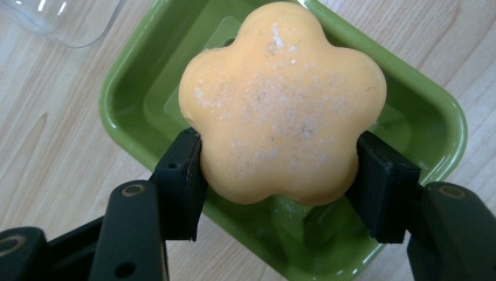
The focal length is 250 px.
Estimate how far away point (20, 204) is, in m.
0.15
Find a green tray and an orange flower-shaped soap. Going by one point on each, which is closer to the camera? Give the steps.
Green tray: pixel (135, 76), depth ≈ 10.8 cm
Orange flower-shaped soap: pixel (281, 100), depth ≈ 7.3 cm
Depths: 7.3 < 10.8
Closer: orange flower-shaped soap
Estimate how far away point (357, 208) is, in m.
0.09
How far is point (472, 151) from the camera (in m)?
0.12
